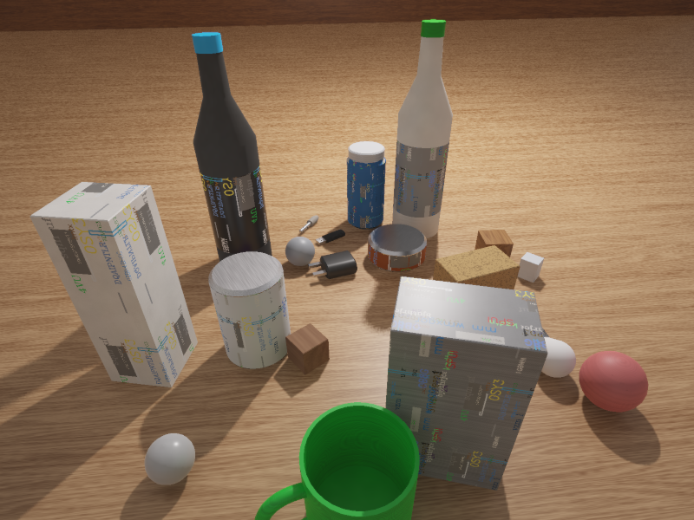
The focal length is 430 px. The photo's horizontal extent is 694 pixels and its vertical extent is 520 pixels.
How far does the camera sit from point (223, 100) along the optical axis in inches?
19.21

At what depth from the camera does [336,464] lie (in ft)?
1.185

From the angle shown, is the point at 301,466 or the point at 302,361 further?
the point at 302,361

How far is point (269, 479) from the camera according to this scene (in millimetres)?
366

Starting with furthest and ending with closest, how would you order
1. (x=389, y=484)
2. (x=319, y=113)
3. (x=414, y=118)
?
(x=319, y=113) > (x=414, y=118) > (x=389, y=484)

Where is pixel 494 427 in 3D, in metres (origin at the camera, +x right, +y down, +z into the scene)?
(0.107, 0.122, 0.311)

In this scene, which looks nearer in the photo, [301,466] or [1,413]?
[301,466]

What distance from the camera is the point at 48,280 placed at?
1.974 feet

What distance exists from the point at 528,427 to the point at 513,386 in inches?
6.06

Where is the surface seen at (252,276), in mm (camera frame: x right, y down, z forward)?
(-93, 17, 420)

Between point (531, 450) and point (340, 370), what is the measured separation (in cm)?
19.7

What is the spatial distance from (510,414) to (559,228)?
493mm

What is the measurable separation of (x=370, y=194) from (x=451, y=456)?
0.416 m

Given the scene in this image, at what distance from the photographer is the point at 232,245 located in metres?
0.573

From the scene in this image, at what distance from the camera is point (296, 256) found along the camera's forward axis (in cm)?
59.6

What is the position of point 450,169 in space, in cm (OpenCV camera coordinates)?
(22.0, -19.2, 90.4)

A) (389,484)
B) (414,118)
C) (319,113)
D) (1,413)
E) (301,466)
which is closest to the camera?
(301,466)

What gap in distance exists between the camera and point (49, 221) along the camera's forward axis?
1.114 feet

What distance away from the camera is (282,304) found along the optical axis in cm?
44.0

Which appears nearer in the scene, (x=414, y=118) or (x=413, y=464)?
(x=413, y=464)

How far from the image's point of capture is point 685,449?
384 mm

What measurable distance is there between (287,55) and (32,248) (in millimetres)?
1700

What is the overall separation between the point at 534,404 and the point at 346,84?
1376mm
